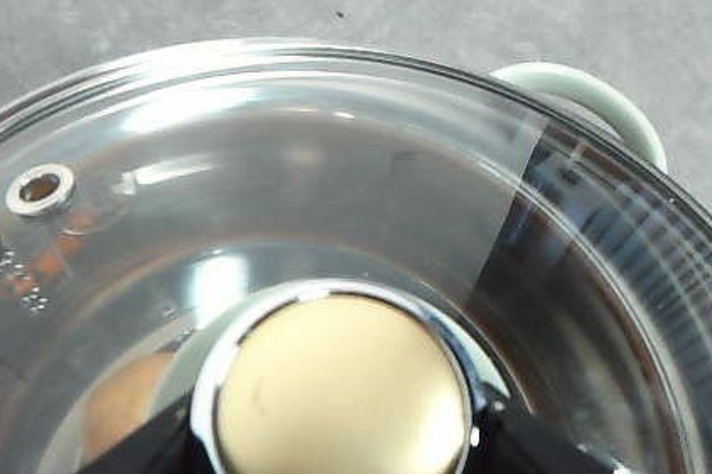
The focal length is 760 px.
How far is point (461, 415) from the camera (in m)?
0.111
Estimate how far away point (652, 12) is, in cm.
42.4
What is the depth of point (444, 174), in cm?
21.0
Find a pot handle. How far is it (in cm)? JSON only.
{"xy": [572, 85], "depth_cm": 25.3}
